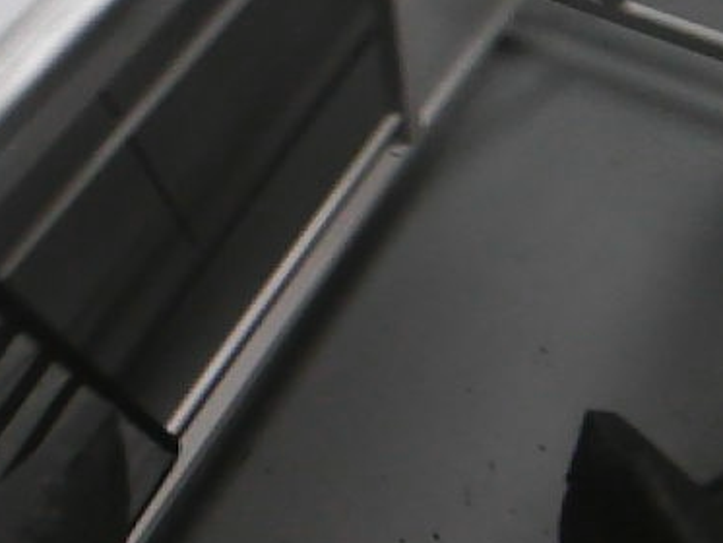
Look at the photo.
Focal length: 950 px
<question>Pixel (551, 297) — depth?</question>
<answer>The distance between the lens and pixel (551, 297) is 112.2cm.</answer>
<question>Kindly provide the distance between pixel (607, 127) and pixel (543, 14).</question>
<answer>In the real scene, pixel (607, 127) and pixel (543, 14) are separated by 19.7cm, point to point.</answer>
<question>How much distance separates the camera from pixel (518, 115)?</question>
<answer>From the lens, pixel (518, 115) is about 123.0cm away.</answer>
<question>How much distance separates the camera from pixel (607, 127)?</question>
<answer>The camera sees pixel (607, 127) at a depth of 120.7cm.</answer>
